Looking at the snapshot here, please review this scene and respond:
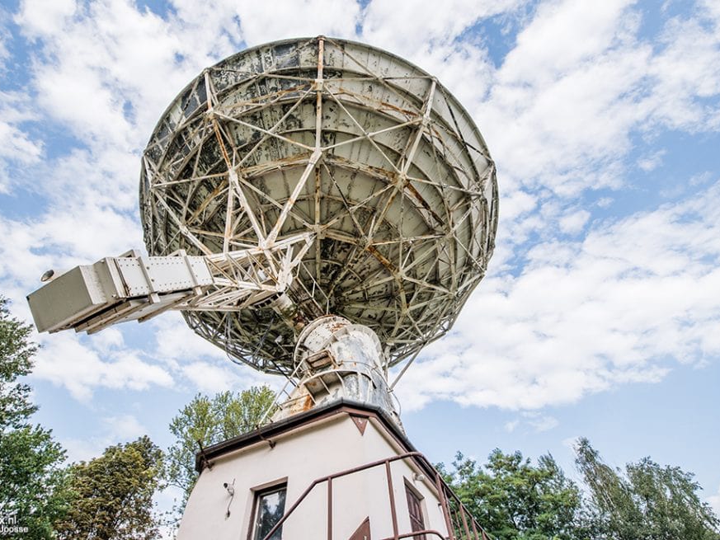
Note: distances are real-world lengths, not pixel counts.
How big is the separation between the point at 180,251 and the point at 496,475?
66.5ft

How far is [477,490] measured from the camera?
20911mm

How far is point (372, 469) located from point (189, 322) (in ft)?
33.0

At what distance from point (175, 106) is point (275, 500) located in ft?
31.9

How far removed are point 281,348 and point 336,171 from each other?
6.19 meters

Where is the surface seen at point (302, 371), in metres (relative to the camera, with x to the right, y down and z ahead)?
(-1.33, 2.32, 10.30)

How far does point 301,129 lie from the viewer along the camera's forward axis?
10388 millimetres

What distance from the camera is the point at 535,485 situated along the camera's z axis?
68.4 ft

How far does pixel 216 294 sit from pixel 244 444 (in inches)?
98.3

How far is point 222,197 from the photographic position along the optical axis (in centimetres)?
1103

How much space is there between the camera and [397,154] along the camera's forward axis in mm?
10878

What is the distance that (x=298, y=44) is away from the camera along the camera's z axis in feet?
34.8

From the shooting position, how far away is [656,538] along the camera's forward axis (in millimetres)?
20296

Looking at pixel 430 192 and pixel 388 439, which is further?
pixel 430 192

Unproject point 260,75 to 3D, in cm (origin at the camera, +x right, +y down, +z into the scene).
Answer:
(-230, -449, 1033)

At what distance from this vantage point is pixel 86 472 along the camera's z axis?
22410 millimetres

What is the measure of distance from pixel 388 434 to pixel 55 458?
12446 mm

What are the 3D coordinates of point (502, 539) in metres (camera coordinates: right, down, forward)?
(5.81, 10.99, 18.50)

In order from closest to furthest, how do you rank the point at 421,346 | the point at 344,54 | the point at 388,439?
the point at 388,439 < the point at 344,54 < the point at 421,346

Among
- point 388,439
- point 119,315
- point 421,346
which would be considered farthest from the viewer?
point 421,346

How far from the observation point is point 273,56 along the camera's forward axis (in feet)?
35.0

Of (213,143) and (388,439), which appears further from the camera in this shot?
(213,143)

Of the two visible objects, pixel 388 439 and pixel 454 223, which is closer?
pixel 388 439
